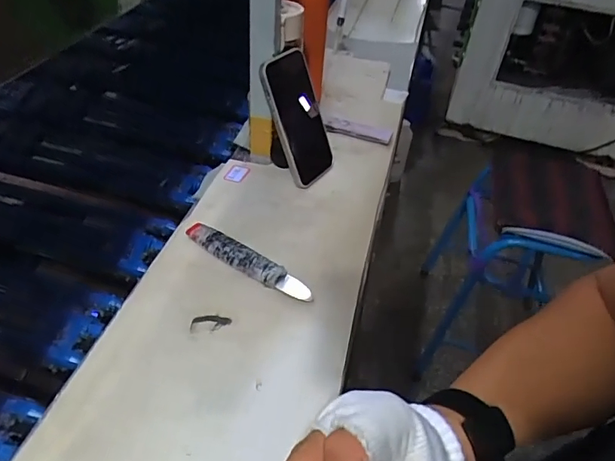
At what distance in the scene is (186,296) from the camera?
483 mm

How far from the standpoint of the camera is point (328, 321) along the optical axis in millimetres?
474

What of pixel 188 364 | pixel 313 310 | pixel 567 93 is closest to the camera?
pixel 188 364

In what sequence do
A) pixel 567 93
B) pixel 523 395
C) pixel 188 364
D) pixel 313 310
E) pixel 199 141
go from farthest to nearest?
pixel 567 93 → pixel 199 141 → pixel 313 310 → pixel 188 364 → pixel 523 395

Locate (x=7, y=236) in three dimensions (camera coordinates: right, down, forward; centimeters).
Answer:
(-40.9, 0.9, 65.6)

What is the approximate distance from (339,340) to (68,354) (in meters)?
0.285

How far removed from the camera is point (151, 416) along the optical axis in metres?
0.392

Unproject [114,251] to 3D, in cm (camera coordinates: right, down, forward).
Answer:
(-26.0, 2.8, 64.7)

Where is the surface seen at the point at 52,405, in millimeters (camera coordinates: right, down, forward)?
(-213, 146, 401)

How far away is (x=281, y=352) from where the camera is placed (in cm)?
43.9

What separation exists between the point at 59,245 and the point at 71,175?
0.449 ft

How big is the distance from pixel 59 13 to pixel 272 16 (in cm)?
29.7

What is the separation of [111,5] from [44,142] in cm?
28.1

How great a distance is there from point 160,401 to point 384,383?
0.831m

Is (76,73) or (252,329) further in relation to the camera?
(76,73)

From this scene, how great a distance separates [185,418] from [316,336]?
0.449ft

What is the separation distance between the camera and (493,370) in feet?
1.243

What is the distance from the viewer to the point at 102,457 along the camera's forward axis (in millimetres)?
366

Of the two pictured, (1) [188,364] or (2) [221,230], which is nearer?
(1) [188,364]

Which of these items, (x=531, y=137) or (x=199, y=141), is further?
(x=531, y=137)

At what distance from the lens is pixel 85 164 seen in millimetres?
736

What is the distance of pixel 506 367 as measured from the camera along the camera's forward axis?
1.234ft

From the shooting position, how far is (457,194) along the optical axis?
1877 millimetres
